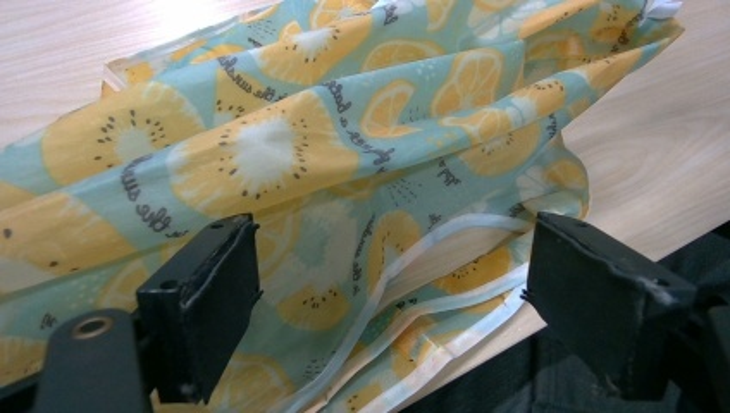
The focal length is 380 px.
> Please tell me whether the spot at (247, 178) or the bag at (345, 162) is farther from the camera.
The bag at (345, 162)
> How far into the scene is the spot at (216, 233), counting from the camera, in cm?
8.9 centimetres
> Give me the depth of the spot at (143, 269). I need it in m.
0.097 metres
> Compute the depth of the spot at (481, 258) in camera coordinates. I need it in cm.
20.2 centimetres
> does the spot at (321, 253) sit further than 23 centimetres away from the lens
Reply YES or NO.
NO
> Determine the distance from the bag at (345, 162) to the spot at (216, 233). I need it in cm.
6.2 centimetres
